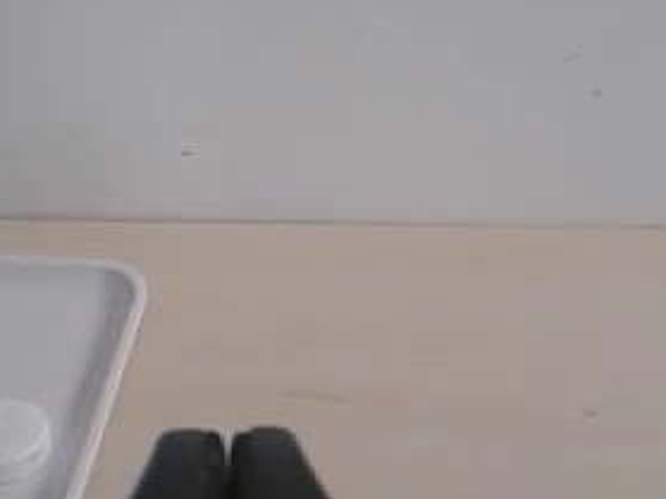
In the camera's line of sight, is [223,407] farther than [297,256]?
No

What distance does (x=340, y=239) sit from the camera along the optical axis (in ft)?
2.10

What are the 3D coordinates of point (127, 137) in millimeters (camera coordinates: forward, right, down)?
(629, -111, -61)

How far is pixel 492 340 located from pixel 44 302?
8.80 inches

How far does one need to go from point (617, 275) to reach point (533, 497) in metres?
0.16

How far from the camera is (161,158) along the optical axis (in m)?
0.64

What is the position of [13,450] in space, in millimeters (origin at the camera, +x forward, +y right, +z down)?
(492, -135, 85)

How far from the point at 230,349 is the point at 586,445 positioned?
0.545 feet

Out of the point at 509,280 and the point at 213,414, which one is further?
the point at 509,280

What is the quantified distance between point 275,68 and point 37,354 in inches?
7.40

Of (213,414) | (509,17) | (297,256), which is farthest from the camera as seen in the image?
(297,256)

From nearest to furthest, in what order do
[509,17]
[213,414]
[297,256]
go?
[213,414]
[509,17]
[297,256]

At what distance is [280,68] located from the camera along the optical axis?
601 mm

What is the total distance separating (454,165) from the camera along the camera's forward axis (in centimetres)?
63.2

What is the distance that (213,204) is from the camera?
653 mm

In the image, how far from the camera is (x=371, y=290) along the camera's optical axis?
60.5 cm

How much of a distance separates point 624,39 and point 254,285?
0.718ft

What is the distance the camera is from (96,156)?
637 millimetres

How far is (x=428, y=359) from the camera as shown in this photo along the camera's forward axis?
56.1 cm

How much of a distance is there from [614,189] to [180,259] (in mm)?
232

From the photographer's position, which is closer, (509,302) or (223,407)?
(223,407)

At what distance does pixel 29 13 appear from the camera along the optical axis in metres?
0.59

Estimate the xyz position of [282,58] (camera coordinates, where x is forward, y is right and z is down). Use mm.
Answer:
(598, -25, -98)
